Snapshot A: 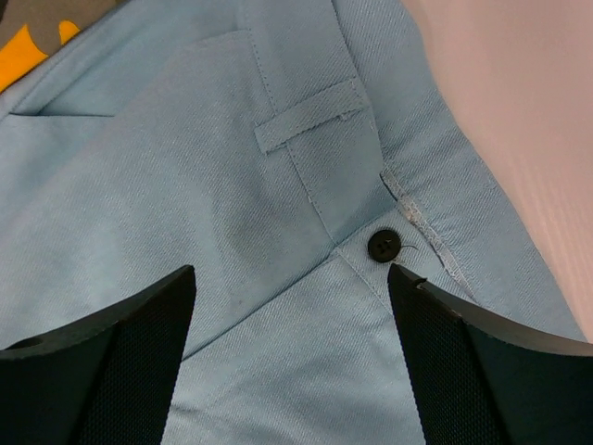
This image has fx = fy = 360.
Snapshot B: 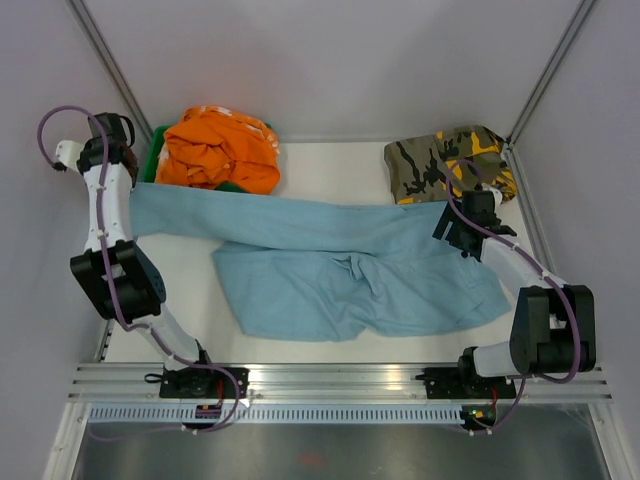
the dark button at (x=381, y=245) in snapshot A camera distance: 7.7 in
